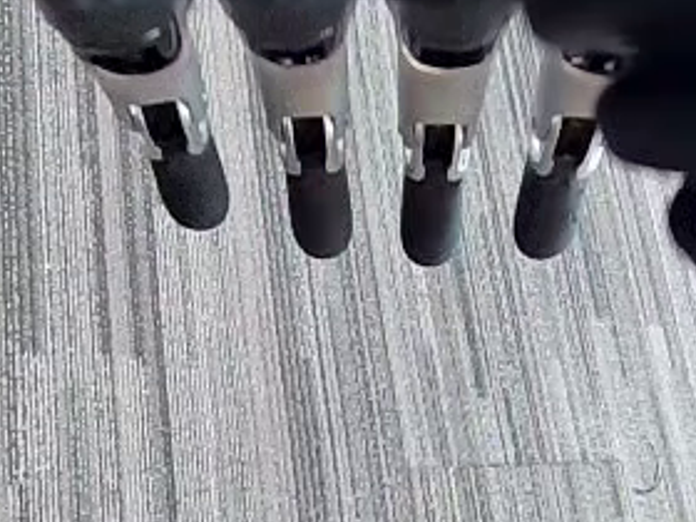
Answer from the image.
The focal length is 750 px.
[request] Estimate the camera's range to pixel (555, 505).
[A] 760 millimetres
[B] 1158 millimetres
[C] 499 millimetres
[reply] A
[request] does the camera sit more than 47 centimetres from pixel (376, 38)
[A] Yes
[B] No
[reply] A
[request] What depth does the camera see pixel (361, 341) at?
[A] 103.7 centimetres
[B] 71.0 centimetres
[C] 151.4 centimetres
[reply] B
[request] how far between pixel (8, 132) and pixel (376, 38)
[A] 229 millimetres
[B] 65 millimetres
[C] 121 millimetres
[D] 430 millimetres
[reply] D
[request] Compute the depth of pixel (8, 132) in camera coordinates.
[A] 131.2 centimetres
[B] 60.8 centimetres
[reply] B
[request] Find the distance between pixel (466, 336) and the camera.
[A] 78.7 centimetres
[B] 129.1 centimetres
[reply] A
